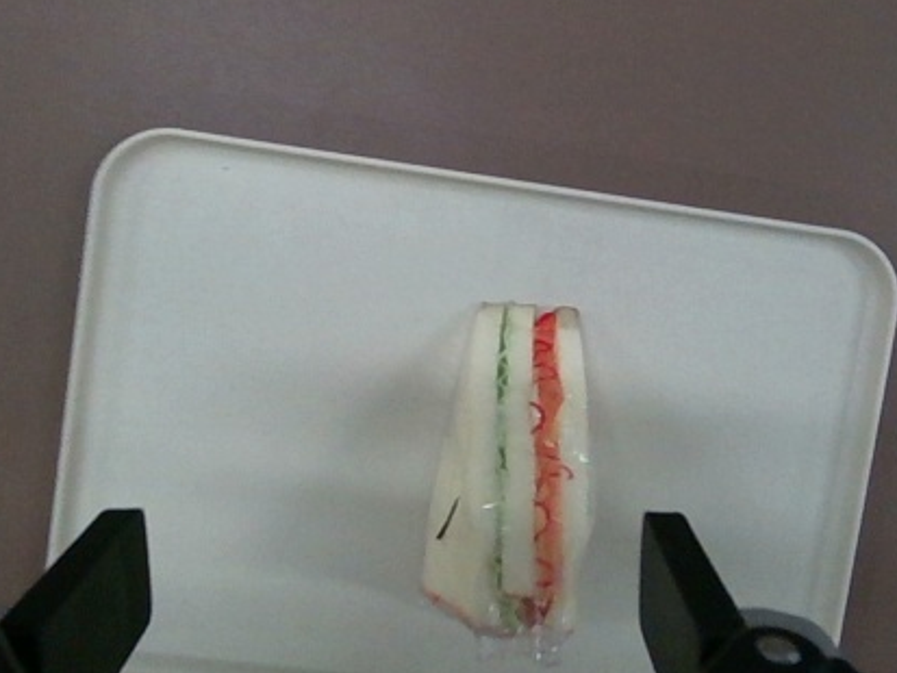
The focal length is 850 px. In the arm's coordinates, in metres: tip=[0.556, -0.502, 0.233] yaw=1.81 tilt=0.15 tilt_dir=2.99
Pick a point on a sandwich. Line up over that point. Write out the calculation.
Sandwich: at (515, 483)
Spot straight below the gripper: (408, 352)
Gap right in the image ≈ 0.045 m
Gap up in the image ≈ -0.050 m
Image right, in the arm's axes = (cos(yaw), sin(yaw)) = (cos(1.81), sin(1.81)) = (-0.237, 0.972)
Image up, in the arm's axes = (-sin(yaw), cos(yaw)) = (-0.972, -0.237)
Move = gap right * image right + gap up * image up = 0.045 * (-0.237, 0.972) + (-0.050) * (-0.972, -0.237) = (0.038, 0.056) m
New position = tip + move = (0.556, -0.502) + (0.038, 0.056) = (0.594, -0.446) m
Distance to move = sqrt(0.038^2 + 0.056^2) = 0.068 m
Already lined up (within 0.02 m)? 0.068 >= 0.02, so no
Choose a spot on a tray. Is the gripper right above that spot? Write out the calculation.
Tray: at (244, 352)
Spot straight below the gripper: (408, 352)
Gap right in the image ≈ -0.076 m
Gap up in the image ≈ 0.001 m
Image right, in the arm's axes = (cos(yaw), sin(yaw)) = (cos(1.81), sin(1.81)) = (-0.237, 0.972)
Image up, in the arm's axes = (-sin(yaw), cos(yaw)) = (-0.972, -0.237)
Move = gap right * image right + gap up * image up = -0.076 * (-0.237, 0.972) + 0.001 * (-0.972, -0.237) = (0.017, -0.074) m
New position = tip + move = (0.556, -0.502) + (0.017, -0.074) = (0.573, -0.576) m
Distance to move = sqrt(0.017^2 + (-0.074)^2) = 0.076 m
Lined up (within 0.02 m)? 0.076 >= 0.02, so no
